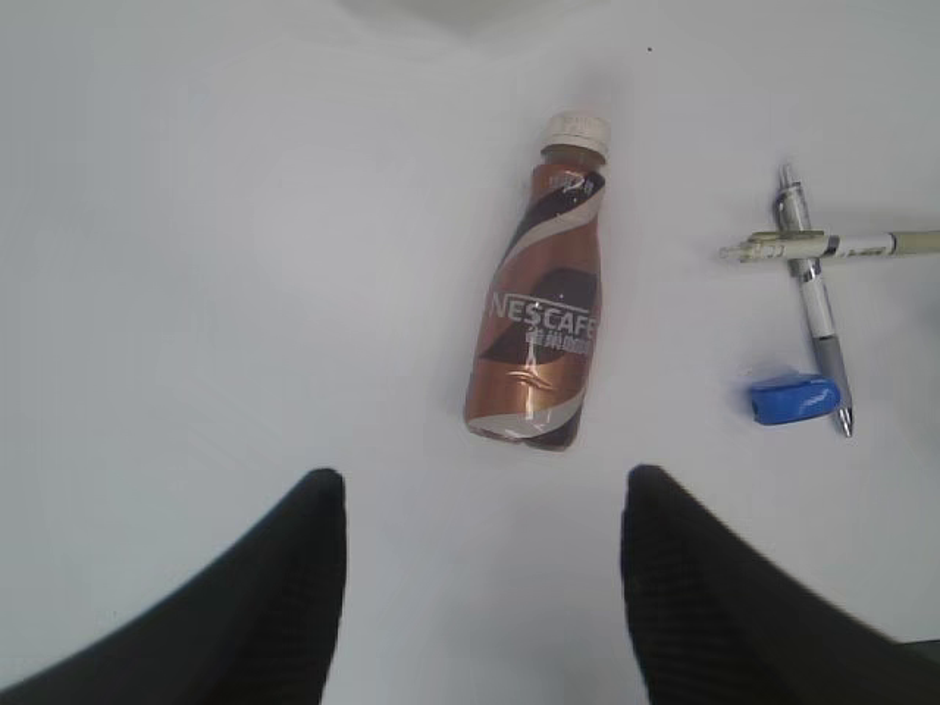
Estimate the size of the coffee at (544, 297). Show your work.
Physical size ≈ 16.2 cm
Opposite edges: (516, 443), (580, 115)
Apparent size = √((580 - 516)² + (443 - 115)²) = 334 px
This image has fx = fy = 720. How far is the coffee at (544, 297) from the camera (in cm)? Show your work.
Depth = focal length × physical size / apparent size = 720 × 16.2 / 334 = 34.9 cm
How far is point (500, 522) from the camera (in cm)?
39.0
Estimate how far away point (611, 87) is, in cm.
39.6
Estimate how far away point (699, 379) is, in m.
0.39
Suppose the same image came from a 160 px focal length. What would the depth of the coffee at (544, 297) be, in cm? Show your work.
Depth = focal length × physical size / apparent size = 160 × 16.2 / 334 = 7.8 cm
